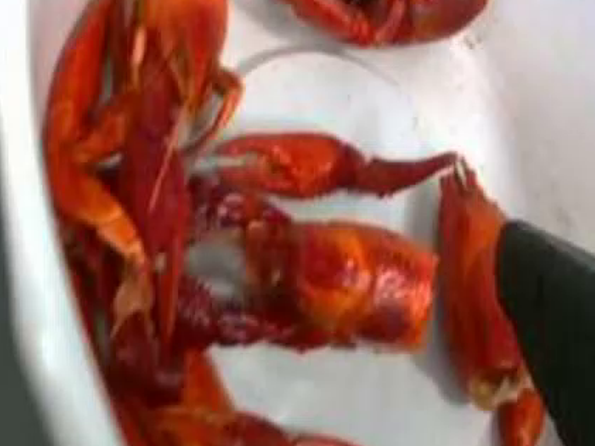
<question>Given the spot at pixel (x=89, y=232) and the red shells near (x=264, y=301), return the one closer to the camera.</question>
<answer>The spot at pixel (x=89, y=232)</answer>
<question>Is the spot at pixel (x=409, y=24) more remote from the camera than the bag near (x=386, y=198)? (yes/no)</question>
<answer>No bag visible</answer>
